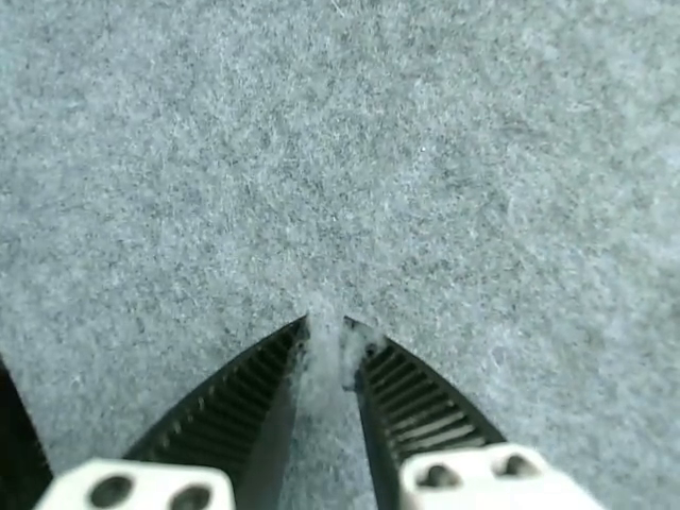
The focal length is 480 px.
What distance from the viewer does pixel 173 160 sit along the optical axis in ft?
0.465

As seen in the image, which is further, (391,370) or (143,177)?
(143,177)

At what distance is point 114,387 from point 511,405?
108 mm

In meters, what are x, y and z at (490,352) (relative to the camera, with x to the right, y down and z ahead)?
(0.038, 0.025, 0.121)

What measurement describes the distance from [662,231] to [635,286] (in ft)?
0.050

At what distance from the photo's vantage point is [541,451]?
118 mm

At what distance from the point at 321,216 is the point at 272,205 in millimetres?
14

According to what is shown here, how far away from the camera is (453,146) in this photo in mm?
128

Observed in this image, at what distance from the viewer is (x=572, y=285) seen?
0.120 metres

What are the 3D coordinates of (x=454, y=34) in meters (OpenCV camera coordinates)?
(0.031, -0.060, 0.131)

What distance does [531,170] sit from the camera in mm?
125

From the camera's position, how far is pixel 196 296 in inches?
5.36

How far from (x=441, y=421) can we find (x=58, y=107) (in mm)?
143

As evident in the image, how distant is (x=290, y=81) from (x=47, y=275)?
0.092 m

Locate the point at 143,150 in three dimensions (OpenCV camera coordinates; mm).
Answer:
(-58, -31, 144)

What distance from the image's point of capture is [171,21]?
14.6 centimetres

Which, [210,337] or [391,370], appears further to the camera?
[210,337]

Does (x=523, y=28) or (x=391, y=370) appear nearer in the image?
(x=391, y=370)

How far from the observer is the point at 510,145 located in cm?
12.6

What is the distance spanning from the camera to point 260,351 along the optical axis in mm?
111

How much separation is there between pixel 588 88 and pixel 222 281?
0.362 ft
